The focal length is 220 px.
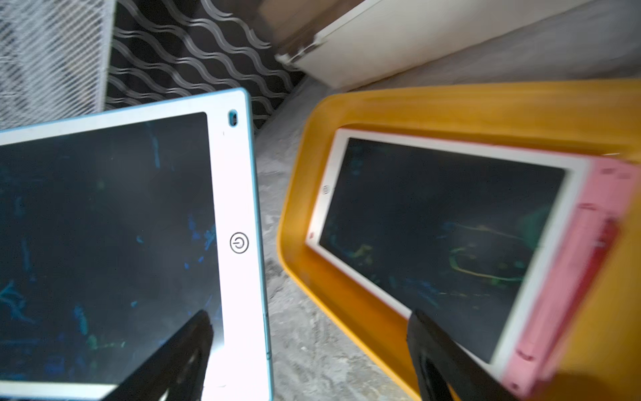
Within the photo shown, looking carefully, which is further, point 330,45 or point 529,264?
point 330,45

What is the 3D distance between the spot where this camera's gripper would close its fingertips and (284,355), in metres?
0.401

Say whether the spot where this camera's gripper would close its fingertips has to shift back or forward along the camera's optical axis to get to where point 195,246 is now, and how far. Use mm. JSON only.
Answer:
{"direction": "forward", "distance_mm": 55}

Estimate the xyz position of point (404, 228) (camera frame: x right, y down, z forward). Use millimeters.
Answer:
(111, 35, 271)

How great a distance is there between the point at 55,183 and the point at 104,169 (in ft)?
0.142

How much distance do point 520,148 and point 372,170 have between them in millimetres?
155

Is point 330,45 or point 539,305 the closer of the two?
point 539,305

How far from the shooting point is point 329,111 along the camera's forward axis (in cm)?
34.5

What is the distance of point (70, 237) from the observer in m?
0.165

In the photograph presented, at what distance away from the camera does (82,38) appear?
0.262m

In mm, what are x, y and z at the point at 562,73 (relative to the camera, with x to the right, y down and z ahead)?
(224, -103, 200)

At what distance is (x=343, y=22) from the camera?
23.1 centimetres

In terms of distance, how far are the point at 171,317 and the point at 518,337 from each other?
0.267 m

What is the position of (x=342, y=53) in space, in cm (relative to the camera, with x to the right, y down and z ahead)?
(3.8, -16.6, 27.8)

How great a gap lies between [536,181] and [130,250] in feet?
1.053

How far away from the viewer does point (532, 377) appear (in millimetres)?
175

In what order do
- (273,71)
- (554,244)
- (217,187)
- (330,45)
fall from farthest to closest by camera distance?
1. (273,71)
2. (330,45)
3. (554,244)
4. (217,187)

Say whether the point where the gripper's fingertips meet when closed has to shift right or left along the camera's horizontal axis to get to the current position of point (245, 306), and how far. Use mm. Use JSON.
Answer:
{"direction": "left", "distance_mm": 43}

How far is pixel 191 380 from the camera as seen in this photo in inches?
2.94

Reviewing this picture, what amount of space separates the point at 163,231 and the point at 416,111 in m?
0.272

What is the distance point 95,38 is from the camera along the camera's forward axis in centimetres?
26.4

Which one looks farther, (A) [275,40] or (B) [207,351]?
(A) [275,40]

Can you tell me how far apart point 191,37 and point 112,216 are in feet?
1.303

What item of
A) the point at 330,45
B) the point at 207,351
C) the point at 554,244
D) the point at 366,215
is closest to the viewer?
the point at 207,351

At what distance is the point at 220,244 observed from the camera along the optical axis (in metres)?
0.147

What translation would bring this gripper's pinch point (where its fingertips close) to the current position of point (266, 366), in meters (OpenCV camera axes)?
(-0.029, 0.049, 0.046)

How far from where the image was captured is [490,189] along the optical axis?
20.9 cm
